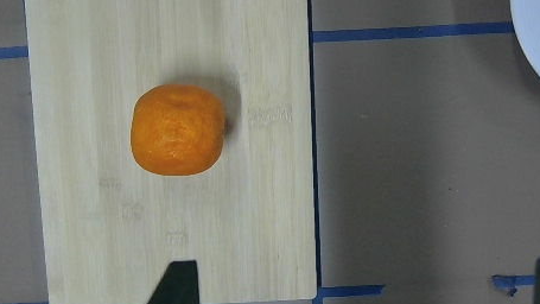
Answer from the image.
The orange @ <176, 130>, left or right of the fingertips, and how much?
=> Left: 0.123m.
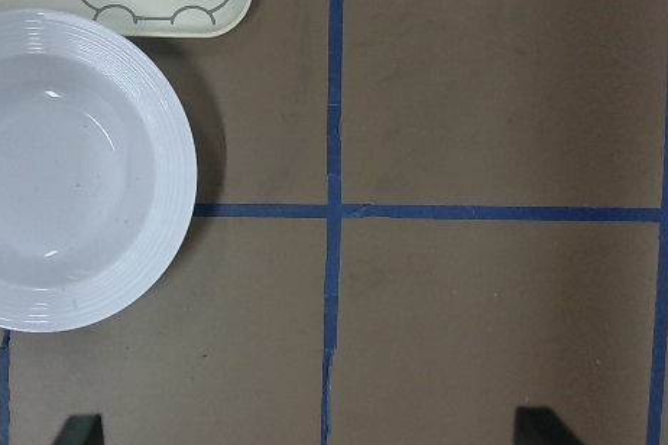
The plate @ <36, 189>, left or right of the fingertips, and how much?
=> Left: 0.173m.
